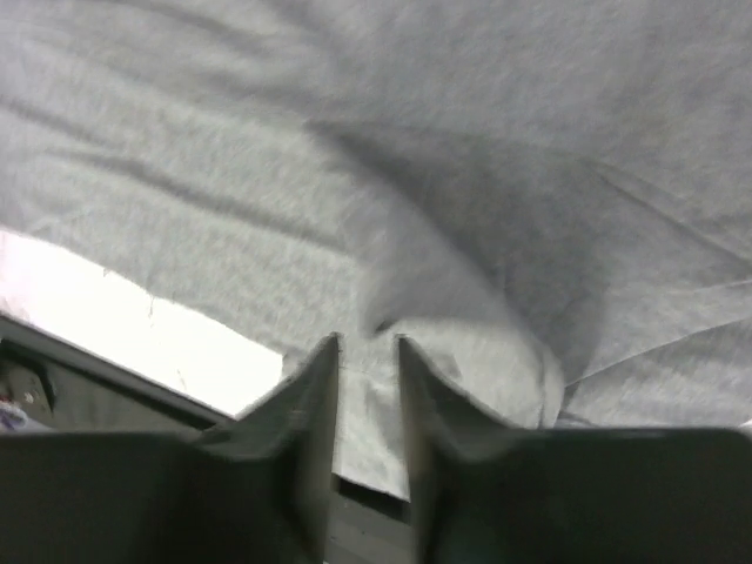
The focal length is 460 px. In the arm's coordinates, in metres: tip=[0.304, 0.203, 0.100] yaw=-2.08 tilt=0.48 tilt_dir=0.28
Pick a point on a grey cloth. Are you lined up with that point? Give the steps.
Grey cloth: at (505, 182)
Where the gripper would land: (432, 237)
Error right in the image ≈ 0.030 m
Error up in the image ≈ 0.030 m
Image right, in the arm's axes = (cos(yaw), sin(yaw)) = (cos(-2.08), sin(-2.08)) = (-0.487, -0.873)
Image up, in the arm's axes = (-sin(yaw), cos(yaw)) = (0.873, -0.487)
Move = error right × image right + error up × image up = 0.030 × (-0.487, -0.873) + 0.030 × (0.873, -0.487) = (0.012, -0.041) m
Target = tip + move = (0.304, 0.203) + (0.012, -0.041) = (0.316, 0.162) m
Distance to move = √(0.012² + (-0.041)²) = 0.043 m
Lined up (within 0.02 m)? 0.043 ≥ 0.02, so no
